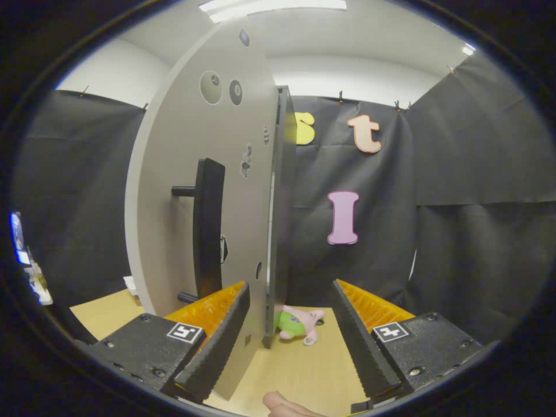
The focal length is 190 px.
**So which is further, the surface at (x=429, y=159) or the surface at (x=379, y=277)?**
Between the surface at (x=379, y=277) and the surface at (x=429, y=159), the one that lies farther from the camera is the surface at (x=379, y=277).

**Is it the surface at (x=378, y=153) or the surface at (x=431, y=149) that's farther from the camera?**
Of the surface at (x=378, y=153) and the surface at (x=431, y=149), the more distant from the viewpoint is the surface at (x=378, y=153).

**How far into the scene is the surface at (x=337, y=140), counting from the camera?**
In this image, the depth of the surface at (x=337, y=140) is roughly 96.2 centimetres.

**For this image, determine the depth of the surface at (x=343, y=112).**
The surface at (x=343, y=112) is at a depth of 95.8 centimetres.

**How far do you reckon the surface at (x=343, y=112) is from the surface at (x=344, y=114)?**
The distance separating the surface at (x=343, y=112) and the surface at (x=344, y=114) is roughly 2.1 centimetres.

